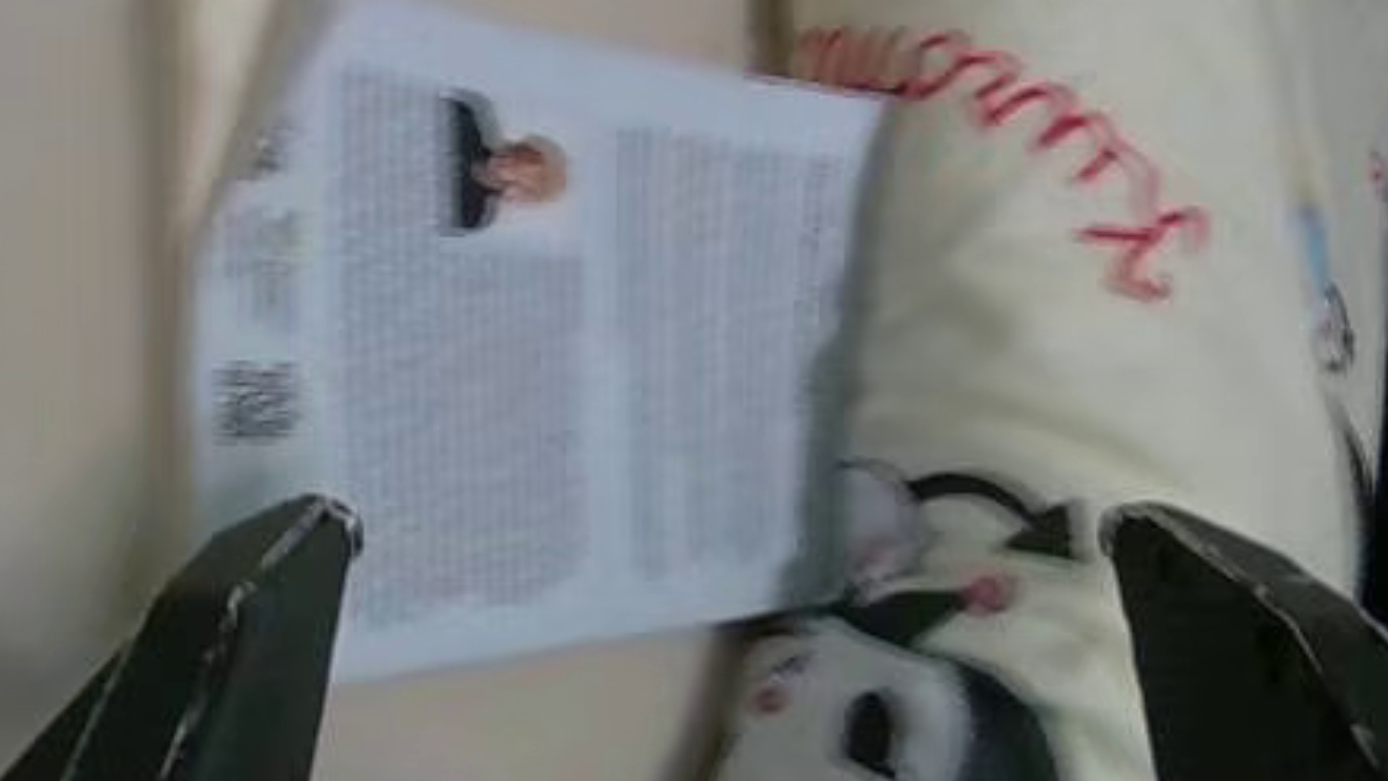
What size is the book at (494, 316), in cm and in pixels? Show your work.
True span ≈ 14.0 cm
Opposite edges: (465, 660), (520, 30)
Apparent span = √((520 − 465)² + (660 − 30)²) = 632 px
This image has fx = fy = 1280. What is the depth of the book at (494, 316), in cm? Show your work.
Depth = focal length × true span / apparent span = 1280 × 14.0 / 632 = 28.4 cm
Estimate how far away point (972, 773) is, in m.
0.286
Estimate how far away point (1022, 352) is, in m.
0.317
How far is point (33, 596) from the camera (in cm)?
21.6
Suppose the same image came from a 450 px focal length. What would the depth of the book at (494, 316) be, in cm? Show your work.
Depth = focal length × true span / apparent span = 450 × 14.0 / 632 = 10.0 cm
